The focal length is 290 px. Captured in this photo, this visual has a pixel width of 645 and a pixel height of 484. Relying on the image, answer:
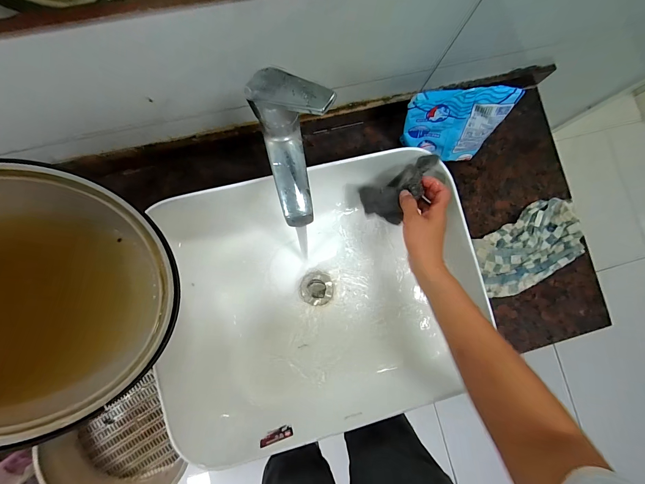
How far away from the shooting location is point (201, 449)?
1.352 ft

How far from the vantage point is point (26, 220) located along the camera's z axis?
365 mm

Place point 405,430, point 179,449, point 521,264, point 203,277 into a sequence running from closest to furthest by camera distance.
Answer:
point 179,449, point 203,277, point 521,264, point 405,430

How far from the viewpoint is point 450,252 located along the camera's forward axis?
0.464 meters

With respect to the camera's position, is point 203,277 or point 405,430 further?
point 405,430

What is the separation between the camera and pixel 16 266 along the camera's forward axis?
1.199 feet

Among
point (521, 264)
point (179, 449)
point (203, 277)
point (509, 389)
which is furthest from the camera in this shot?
point (521, 264)

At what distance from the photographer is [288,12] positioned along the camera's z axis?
1.327 feet

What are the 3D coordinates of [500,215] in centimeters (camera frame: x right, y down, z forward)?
(36.5, -5.4, 59.5)

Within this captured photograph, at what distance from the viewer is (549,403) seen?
0.298 m

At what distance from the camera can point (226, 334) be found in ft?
1.607

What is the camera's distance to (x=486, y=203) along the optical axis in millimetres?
596

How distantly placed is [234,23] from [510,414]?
1.889 ft

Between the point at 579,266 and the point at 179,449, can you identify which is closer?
the point at 179,449

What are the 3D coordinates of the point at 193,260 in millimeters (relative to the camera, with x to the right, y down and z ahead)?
(-218, 31, 491)

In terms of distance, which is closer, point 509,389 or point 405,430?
point 509,389

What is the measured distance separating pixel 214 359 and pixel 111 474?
0.288m

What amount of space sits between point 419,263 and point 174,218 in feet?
1.257

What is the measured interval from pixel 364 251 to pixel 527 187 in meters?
0.380

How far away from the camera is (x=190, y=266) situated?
19.26 inches

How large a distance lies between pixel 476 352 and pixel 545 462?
0.350ft

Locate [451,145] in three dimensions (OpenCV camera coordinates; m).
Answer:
(0.236, -0.178, 0.529)

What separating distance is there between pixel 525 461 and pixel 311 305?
341mm
